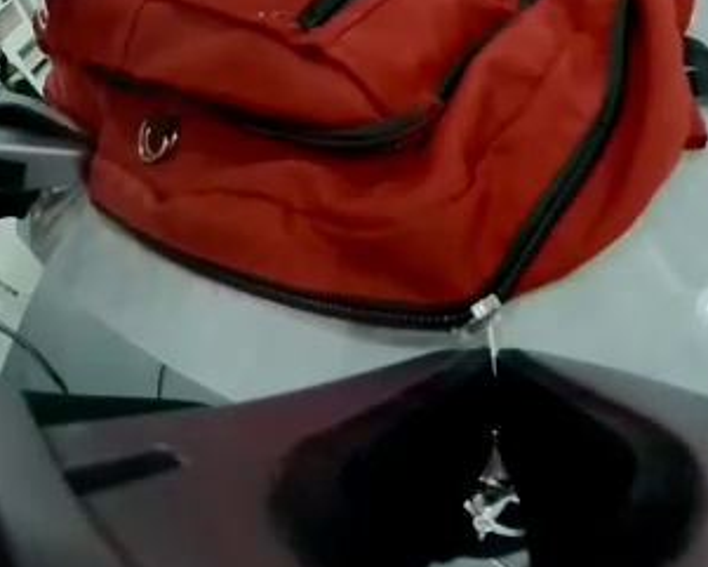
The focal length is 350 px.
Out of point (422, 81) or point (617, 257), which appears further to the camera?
point (422, 81)

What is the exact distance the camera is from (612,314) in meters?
0.108

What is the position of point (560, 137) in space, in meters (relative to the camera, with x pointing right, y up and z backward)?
(0.080, 0.056, -0.116)

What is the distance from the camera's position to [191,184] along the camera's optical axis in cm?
18.6

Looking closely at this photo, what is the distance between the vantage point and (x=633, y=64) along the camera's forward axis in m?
0.111

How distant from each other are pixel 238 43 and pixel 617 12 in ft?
0.672

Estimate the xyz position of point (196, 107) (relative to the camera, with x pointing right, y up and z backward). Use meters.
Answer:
(-0.088, 0.085, -0.179)

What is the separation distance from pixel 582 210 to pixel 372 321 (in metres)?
0.090

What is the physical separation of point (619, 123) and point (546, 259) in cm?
7.4

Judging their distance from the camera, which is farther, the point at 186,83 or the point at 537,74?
the point at 186,83

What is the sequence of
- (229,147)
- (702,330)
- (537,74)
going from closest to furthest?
(702,330) → (537,74) → (229,147)

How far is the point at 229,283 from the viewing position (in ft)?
0.553

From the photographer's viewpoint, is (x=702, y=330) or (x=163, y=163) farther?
(x=163, y=163)

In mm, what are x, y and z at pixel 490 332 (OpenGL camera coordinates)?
(49, -20, -129)

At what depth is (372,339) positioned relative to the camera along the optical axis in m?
0.144

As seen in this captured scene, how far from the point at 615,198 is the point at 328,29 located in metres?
0.142

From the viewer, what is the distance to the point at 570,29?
0.133 meters

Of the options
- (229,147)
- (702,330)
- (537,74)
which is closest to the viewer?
(702,330)

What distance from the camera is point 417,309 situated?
0.435 ft

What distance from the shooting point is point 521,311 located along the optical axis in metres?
0.122

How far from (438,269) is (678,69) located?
14.7 cm

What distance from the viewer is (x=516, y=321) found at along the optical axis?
0.401ft
